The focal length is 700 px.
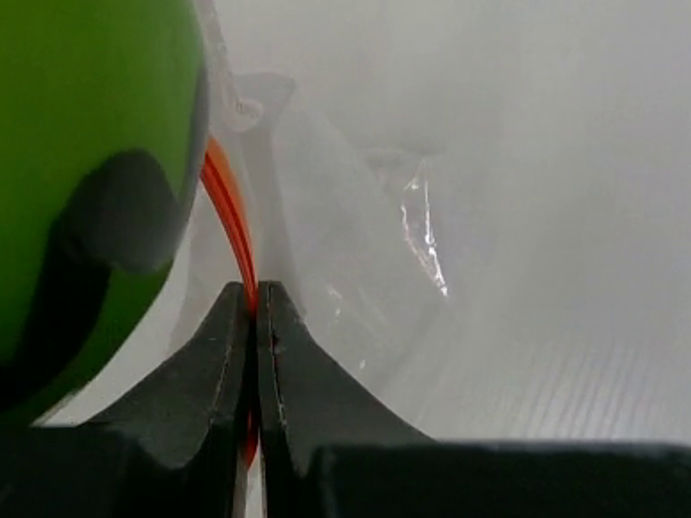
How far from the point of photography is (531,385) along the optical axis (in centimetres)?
28.8

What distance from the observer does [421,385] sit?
290 mm

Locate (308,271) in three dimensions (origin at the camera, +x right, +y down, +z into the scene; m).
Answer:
(-0.016, 0.005, 0.296)

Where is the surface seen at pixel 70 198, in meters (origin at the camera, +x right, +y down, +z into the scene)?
(-0.032, -0.007, 0.078)

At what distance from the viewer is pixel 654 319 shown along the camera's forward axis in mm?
288

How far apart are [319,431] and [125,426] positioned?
0.021 m

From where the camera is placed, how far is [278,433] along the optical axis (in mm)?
76

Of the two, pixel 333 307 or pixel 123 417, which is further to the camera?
pixel 333 307

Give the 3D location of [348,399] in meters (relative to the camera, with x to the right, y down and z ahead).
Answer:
(0.000, 0.017, 0.088)

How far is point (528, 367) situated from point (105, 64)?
0.242m

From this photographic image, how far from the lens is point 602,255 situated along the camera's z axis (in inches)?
11.51

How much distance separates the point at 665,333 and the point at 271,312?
21.4 centimetres

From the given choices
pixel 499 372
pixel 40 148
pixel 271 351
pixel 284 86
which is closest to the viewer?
pixel 40 148

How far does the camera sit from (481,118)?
304 mm

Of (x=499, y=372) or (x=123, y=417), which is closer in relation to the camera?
(x=123, y=417)

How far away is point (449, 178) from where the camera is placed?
0.301m

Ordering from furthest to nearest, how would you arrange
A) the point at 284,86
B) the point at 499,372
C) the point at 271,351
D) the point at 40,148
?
the point at 284,86
the point at 499,372
the point at 271,351
the point at 40,148

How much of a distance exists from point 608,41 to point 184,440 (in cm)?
28.9

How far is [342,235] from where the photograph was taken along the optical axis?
299mm

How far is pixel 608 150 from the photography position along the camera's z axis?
298mm

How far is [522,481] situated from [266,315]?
0.292 feet

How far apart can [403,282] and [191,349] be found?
7.78 inches

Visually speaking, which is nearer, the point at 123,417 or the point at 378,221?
the point at 123,417
